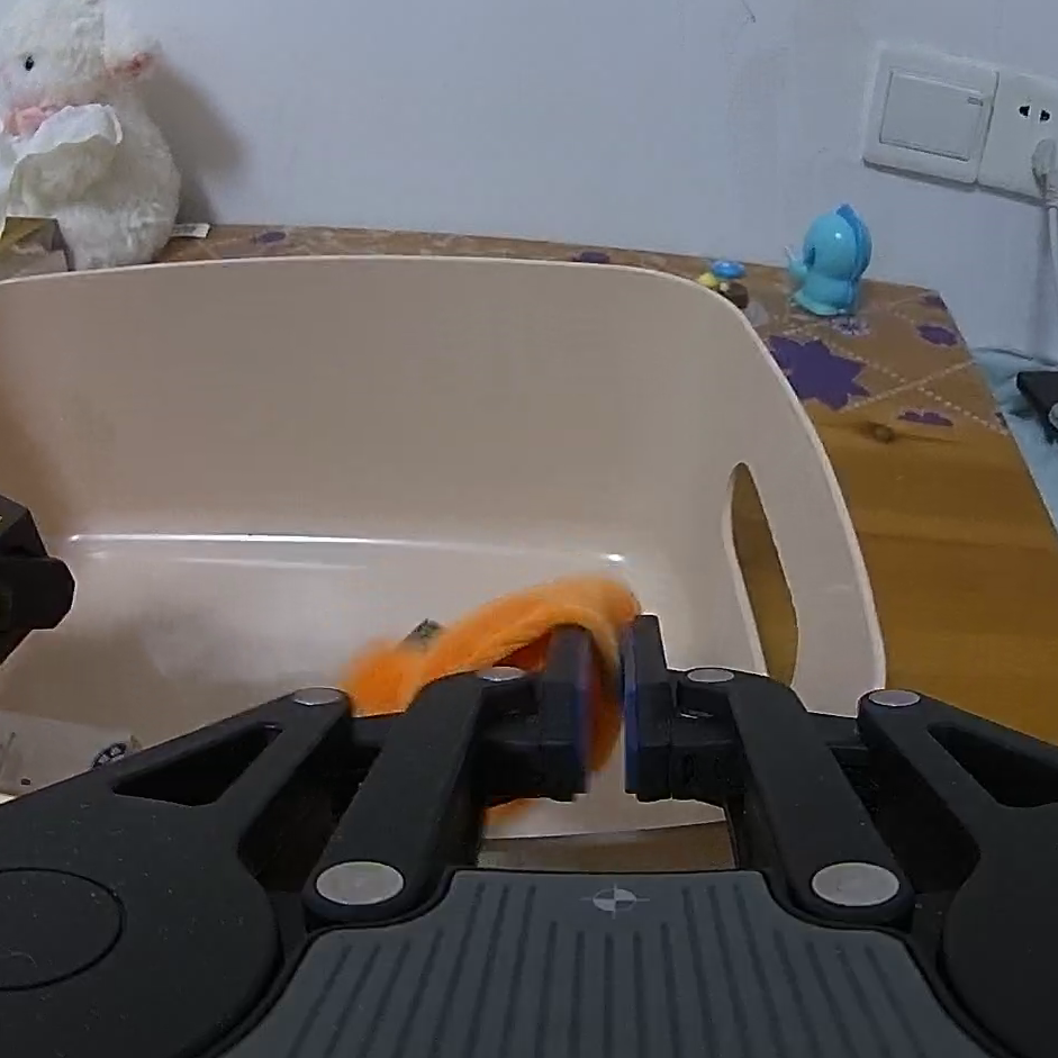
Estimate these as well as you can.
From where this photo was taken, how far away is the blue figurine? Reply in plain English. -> 507 millimetres, roughly.
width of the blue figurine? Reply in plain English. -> That'd be about 45 millimetres.
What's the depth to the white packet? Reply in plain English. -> Close to 222 millimetres.
